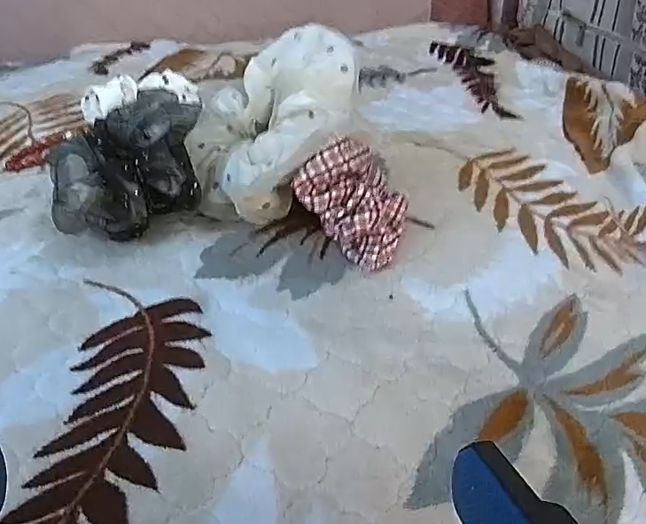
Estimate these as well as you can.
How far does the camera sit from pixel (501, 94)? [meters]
around 0.498 m

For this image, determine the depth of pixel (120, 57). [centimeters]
around 56.1 cm

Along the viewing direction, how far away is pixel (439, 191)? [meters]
around 0.355 m

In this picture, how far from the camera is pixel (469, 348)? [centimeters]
around 24.5 cm

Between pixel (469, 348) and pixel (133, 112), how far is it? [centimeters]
around 22.5 cm

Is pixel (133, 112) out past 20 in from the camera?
no

